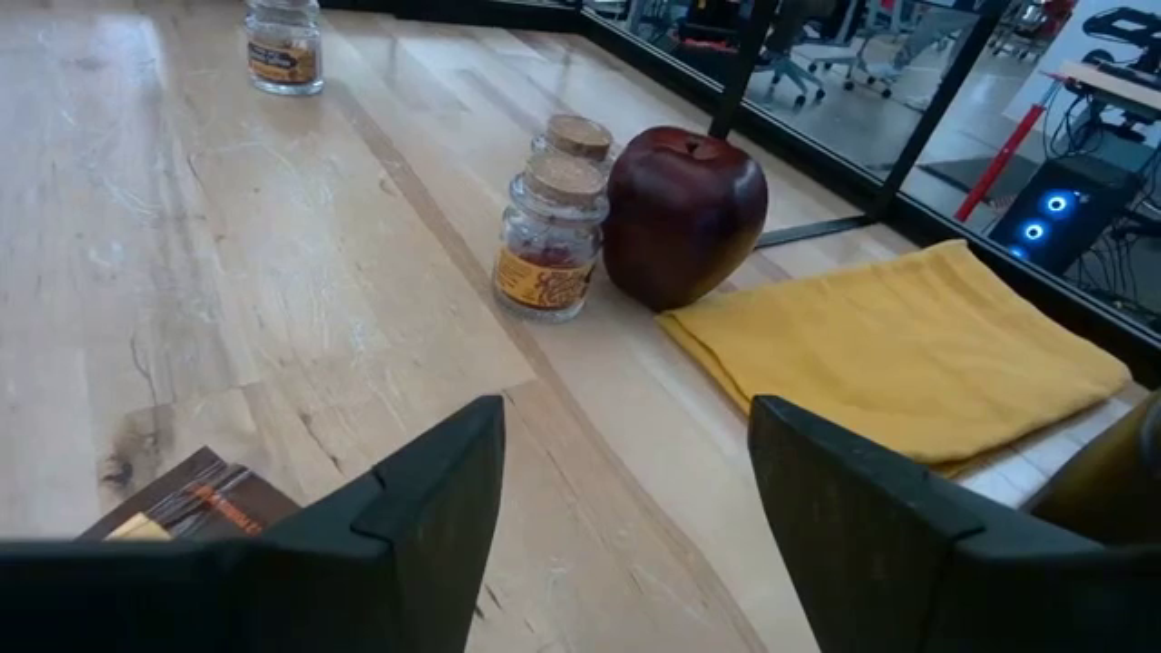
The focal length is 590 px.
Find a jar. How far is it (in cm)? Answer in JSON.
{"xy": [283, 37], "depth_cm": 34.1}
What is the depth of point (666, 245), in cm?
23.6
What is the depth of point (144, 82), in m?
0.328
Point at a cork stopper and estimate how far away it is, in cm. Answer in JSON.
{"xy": [577, 136], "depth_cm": 25.3}
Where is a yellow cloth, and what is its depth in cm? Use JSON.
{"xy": [897, 343], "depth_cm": 28.4}
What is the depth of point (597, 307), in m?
0.261
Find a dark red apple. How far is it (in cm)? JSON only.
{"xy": [686, 182], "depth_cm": 22.5}
